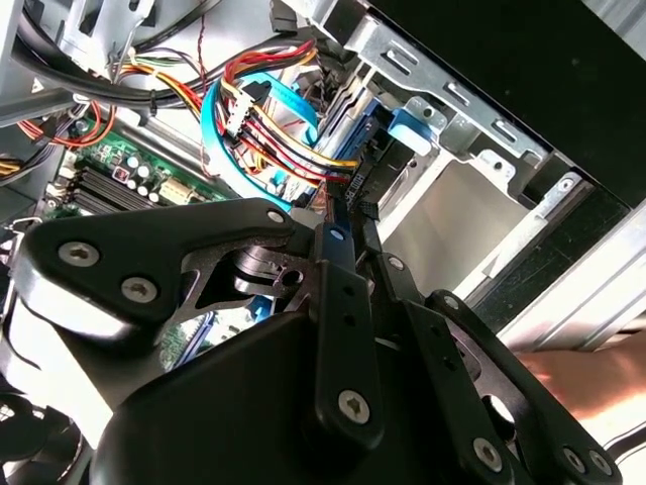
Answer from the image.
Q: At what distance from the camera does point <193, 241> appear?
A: Measured from the camera, point <193, 241> is 0.086 meters away.
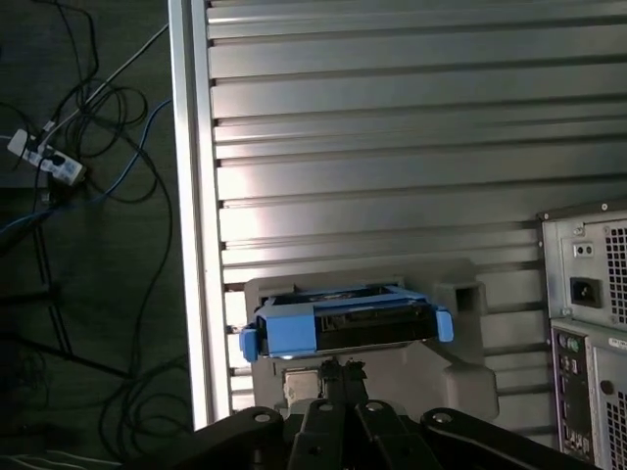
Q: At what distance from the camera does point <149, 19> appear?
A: Measured from the camera, point <149, 19> is 1.215 meters away.
